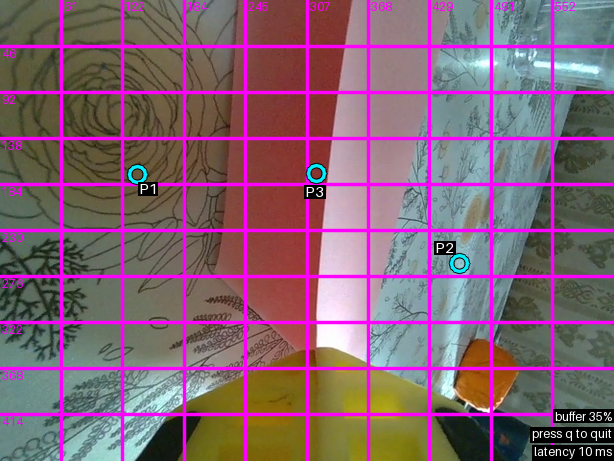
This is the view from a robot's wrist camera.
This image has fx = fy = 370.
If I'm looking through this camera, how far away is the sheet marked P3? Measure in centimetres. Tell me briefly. The depth of the sheet marked P3 is 7.7 cm.
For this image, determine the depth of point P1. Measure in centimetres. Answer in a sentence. The camera's distance to point P1 comes out to 7.2 cm.
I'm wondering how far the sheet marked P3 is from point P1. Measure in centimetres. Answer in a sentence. The vector from point P1 to the sheet marked P3 has a length of 3.5 cm.
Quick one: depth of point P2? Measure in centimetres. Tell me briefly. Point P2 appears at a camera distance of 28.8 cm.
